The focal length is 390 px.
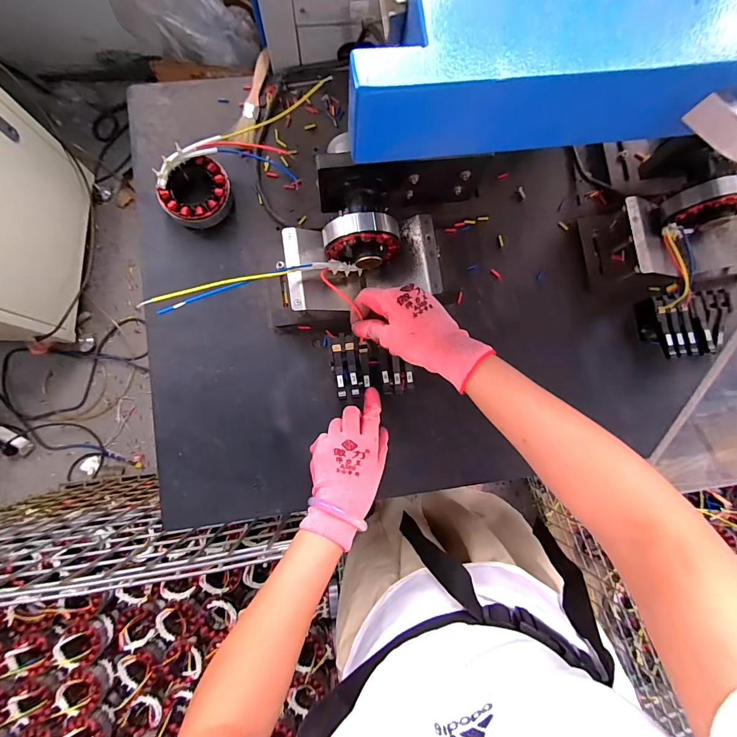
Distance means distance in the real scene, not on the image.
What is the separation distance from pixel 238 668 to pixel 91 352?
1.220 metres

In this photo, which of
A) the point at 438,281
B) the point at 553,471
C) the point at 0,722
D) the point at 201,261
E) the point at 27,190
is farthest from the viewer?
the point at 27,190

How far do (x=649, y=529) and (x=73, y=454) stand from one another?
1.464 m

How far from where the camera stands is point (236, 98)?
535 millimetres

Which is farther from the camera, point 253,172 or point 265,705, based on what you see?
point 253,172

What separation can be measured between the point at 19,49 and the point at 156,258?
1.453m

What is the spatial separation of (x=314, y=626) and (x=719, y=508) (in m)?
1.100

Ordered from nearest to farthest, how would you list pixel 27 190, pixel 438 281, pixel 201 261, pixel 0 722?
pixel 438 281, pixel 201 261, pixel 0 722, pixel 27 190

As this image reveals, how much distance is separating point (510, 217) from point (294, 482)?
1.530ft

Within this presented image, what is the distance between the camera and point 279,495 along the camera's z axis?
49.2 centimetres

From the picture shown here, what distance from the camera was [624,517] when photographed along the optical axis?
0.290 metres

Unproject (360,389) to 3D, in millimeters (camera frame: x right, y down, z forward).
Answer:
(-10, 26, 481)

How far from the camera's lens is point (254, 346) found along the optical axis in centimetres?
50.4

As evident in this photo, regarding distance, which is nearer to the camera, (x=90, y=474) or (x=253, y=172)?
(x=253, y=172)

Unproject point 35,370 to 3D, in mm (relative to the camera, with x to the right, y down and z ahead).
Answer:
(-1056, 7, 1232)

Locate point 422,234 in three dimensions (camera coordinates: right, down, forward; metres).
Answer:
(0.066, -0.161, 0.469)

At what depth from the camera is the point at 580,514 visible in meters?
0.321

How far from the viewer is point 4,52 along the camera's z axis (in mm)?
1255

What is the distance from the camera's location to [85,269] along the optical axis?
120.4 centimetres

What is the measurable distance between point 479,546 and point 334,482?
0.889 ft

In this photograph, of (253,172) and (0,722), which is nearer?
(253,172)

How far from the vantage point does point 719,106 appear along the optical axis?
0.186m

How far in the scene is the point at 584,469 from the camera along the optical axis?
31.0 cm
